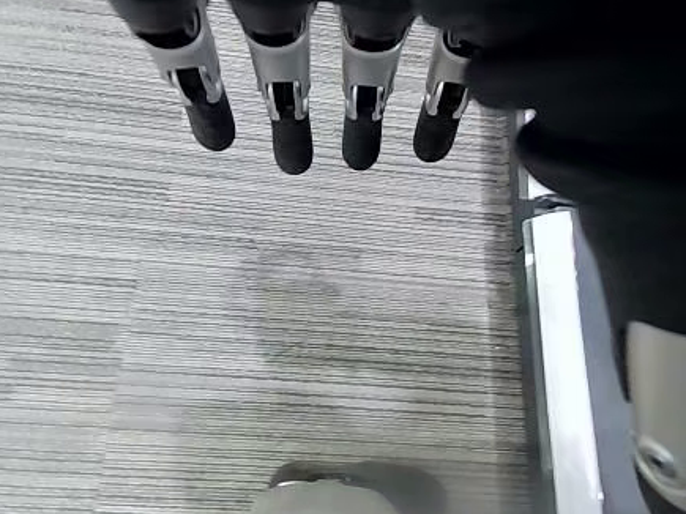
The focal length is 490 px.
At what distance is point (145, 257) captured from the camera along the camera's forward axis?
579mm

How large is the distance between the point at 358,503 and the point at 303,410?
292 mm

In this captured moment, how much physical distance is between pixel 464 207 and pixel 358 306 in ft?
0.591

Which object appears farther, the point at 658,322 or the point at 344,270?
the point at 344,270

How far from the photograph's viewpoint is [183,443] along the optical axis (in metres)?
0.525

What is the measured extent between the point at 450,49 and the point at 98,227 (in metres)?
0.560

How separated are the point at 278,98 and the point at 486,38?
4.08 inches

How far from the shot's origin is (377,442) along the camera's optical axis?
0.526 metres

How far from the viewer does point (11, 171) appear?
0.603 m

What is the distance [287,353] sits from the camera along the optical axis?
1.805 feet

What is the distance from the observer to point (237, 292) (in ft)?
1.865

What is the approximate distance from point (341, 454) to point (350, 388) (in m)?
0.068

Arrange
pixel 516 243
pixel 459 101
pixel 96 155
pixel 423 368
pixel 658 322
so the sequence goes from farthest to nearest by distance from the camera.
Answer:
pixel 96 155
pixel 423 368
pixel 516 243
pixel 459 101
pixel 658 322

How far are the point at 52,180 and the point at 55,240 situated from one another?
3.06 inches

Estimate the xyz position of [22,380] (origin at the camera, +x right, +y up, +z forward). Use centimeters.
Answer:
(-34.8, -13.5, 53.9)

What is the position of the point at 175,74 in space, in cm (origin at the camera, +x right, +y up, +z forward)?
(-4.4, 4.8, 13.0)

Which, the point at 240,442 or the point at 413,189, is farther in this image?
the point at 413,189

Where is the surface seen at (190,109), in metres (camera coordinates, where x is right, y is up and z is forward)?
(-0.046, 0.045, 0.150)

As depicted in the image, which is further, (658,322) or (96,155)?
(96,155)

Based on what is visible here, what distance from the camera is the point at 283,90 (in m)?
0.149

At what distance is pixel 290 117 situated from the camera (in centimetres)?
16.3

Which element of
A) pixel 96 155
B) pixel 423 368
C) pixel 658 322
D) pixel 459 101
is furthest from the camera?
pixel 96 155

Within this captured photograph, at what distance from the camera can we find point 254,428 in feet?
1.735
